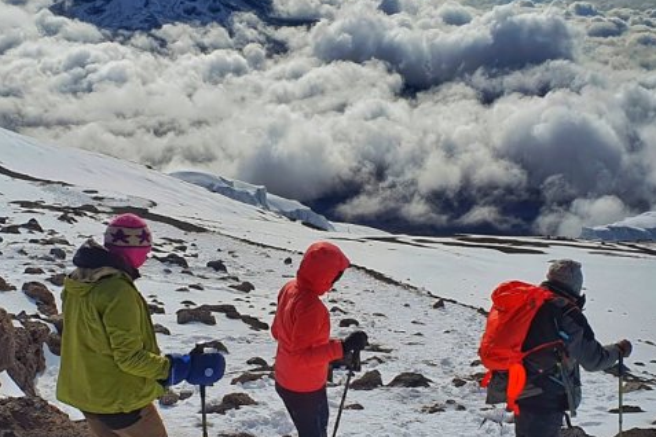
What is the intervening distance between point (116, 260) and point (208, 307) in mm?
14601

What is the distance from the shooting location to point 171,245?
33.7 m

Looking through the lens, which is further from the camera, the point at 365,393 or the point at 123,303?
the point at 365,393

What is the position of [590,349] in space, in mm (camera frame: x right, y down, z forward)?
(2848, 1445, 8647)

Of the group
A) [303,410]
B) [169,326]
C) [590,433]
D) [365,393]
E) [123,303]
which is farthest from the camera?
[169,326]

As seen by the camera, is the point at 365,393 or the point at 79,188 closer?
the point at 365,393

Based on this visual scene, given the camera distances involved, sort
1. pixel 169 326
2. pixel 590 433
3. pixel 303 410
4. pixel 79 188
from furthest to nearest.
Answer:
pixel 79 188
pixel 169 326
pixel 590 433
pixel 303 410

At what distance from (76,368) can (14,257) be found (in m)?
16.9

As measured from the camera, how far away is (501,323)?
865cm

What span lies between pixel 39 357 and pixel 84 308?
338 inches

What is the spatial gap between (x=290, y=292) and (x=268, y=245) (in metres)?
39.4

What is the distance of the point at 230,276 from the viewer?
2907cm

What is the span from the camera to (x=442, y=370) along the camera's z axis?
60.5 feet

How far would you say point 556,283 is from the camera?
8729 millimetres

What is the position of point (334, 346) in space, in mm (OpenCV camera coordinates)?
(55, 1314, 7789)

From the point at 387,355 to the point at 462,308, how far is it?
37.0 ft

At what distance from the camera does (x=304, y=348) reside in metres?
7.73

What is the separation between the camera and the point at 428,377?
17.4m

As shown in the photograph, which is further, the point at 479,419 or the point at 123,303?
the point at 479,419

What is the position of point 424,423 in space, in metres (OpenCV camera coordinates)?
(1.63, 3.56, 13.33)

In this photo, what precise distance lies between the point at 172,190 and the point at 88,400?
233ft

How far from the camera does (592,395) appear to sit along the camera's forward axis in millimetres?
15565

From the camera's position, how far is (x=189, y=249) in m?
33.5
